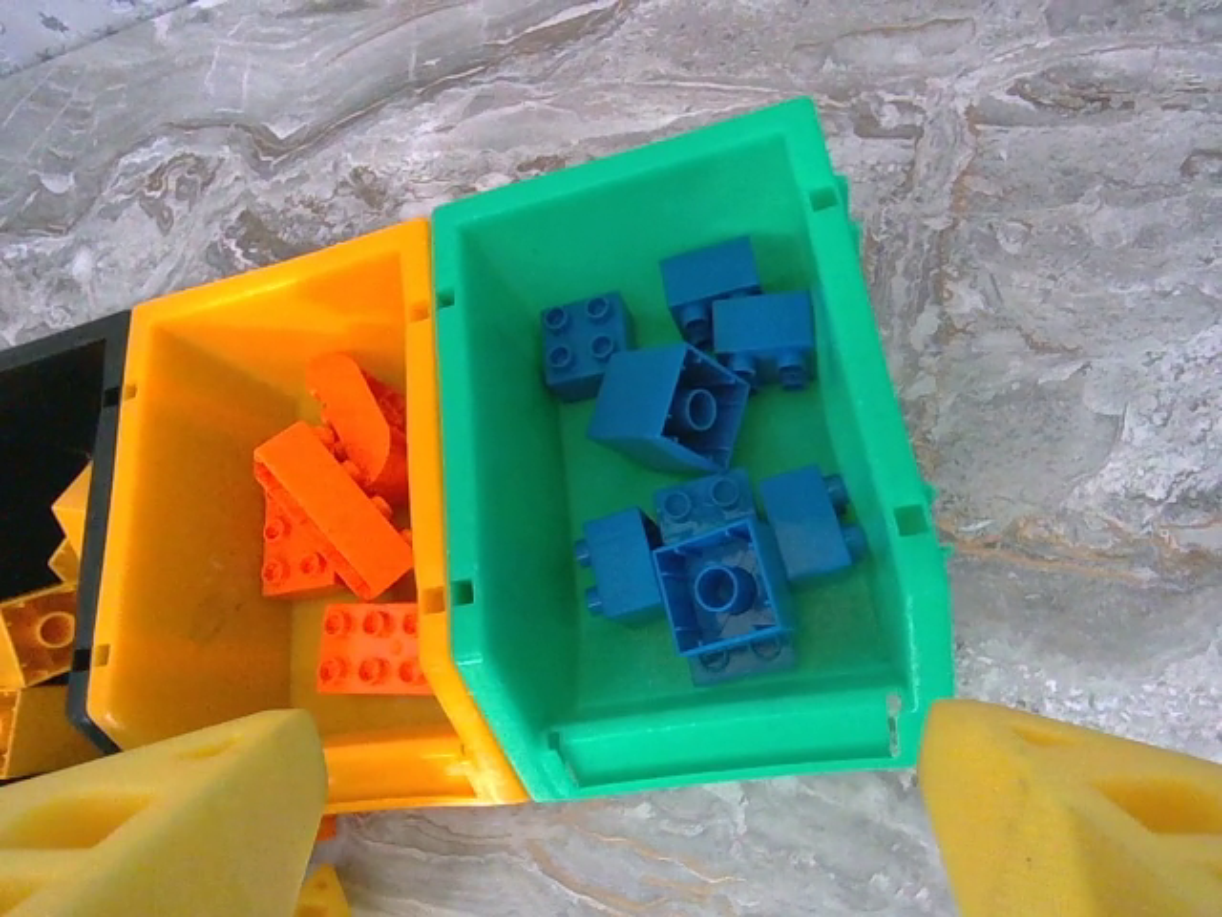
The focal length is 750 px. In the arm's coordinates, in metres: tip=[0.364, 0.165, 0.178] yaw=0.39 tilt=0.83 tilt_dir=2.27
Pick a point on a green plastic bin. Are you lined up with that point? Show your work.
Green plastic bin: pixel (869, 404)
Going straight down, the gripper lands at: (757, 728)
Gap right in the picture: about 0.038 m
Gap up in the picture: about 0.074 m
Picture right, in the arm's axes = (cos(yaw), sin(yaw)) = (cos(0.39), sin(0.39)) = (0.925, 0.380)
Picture up, in the arm's axes = (-sin(yaw), cos(yaw)) = (-0.380, 0.925)
Move = gap right * picture right + gap up * picture up = 0.038 * (0.925, 0.380) + 0.074 * (-0.380, 0.925) = (0.007, 0.083) m
New position = tip + move = (0.364, 0.165) + (0.007, 0.083) = (0.371, 0.248) m
Length of the move = sqrt(0.007^2 + 0.083^2) = 0.083 m
Lined up (within 0.02 m)? 0.083 >= 0.02, so no
